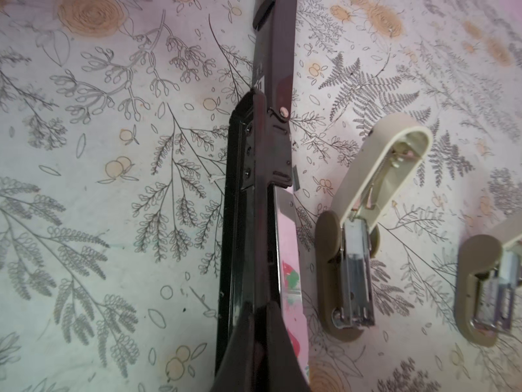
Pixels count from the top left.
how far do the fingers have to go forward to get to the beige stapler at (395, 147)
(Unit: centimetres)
3
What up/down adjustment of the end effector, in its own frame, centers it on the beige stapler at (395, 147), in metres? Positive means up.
0.06
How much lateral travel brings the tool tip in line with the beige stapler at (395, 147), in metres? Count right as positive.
0.06
